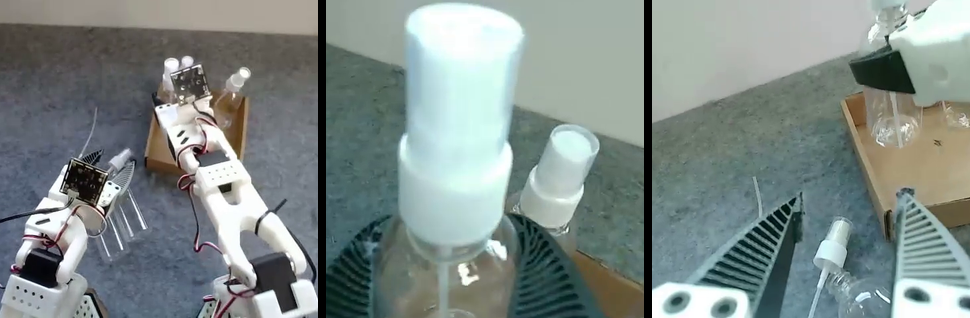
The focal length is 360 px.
Q1. How far away does the held bottle located at (444, 278) sit from the point where this was shot? Answer in metres. Just the number.
A1. 0.096

Q2. Judging by depth only, is point (524, 197) nearer to the viewer than point (575, 85)?
A2. Yes

Q3. Estimate, in the real 3D scene, the distance from the held bottle located at (444, 278) to point (437, 279). Answer in metres. Just the number.
A3. 0.002

Q4. Report the depth value at point (637, 314). Answer in metres. Just the number.
A4. 0.216

Q5. How far off is point (442, 233) from whoever took this picture? Answer in metres. Just the number.
A5. 0.089

Q6. depth check: point (437, 279) vs point (536, 192), which is farther
A6. point (536, 192)

Q7. Distance between point (536, 192) and point (637, 314) please
Answer in metres. Just the number.
A7. 0.125

